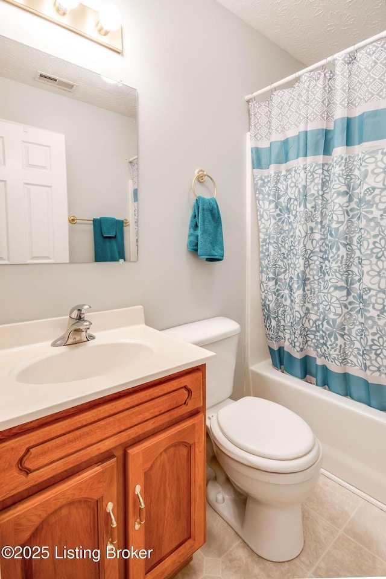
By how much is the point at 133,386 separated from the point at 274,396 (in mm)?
1209

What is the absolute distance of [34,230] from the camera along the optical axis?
112 cm

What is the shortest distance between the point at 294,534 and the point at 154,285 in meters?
1.15

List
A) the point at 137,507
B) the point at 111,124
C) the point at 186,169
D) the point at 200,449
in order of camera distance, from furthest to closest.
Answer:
1. the point at 186,169
2. the point at 111,124
3. the point at 200,449
4. the point at 137,507

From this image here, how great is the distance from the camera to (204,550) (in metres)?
1.21

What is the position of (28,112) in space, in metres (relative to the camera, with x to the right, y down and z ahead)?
(-0.58, -0.62, 1.08)

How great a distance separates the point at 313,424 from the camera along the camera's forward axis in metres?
1.62

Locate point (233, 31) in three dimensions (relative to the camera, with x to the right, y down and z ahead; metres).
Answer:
(0.22, -1.41, 1.67)

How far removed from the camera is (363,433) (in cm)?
144

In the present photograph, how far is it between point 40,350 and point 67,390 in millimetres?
396

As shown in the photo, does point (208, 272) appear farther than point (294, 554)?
Yes

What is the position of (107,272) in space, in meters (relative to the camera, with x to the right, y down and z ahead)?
(-0.36, -0.07, 1.31)

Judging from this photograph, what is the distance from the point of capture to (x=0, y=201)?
1.05 meters

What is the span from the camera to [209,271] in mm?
1687

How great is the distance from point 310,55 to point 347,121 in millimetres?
970

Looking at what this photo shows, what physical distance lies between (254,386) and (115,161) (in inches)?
58.0

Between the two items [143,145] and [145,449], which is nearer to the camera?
[145,449]

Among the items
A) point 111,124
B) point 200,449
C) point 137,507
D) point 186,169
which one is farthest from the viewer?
point 186,169

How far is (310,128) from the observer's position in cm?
155

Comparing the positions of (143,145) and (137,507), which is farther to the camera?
(143,145)

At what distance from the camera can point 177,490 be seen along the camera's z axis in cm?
97

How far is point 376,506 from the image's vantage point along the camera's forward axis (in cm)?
139

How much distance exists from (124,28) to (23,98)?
0.56m
